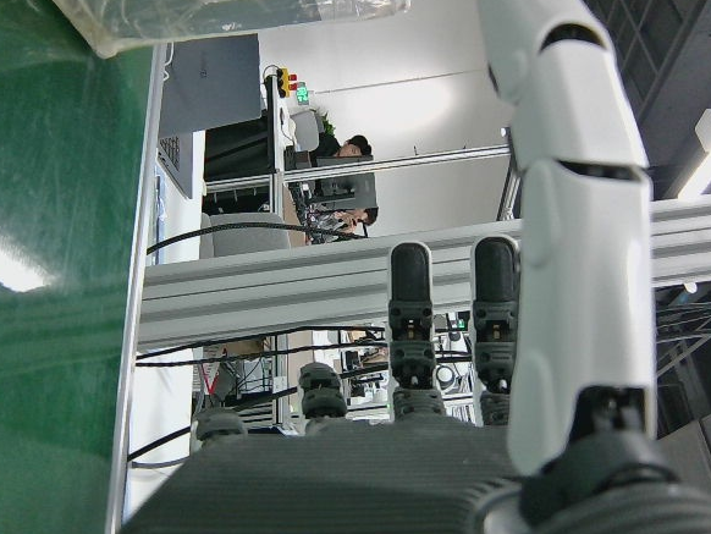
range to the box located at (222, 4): 254 millimetres
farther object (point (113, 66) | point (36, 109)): point (113, 66)
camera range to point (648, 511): 69 millimetres
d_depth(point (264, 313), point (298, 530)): 345 millimetres
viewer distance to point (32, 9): 210 millimetres
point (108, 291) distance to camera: 253 millimetres
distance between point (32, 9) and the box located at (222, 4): 78 millimetres
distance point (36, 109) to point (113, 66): 92 millimetres
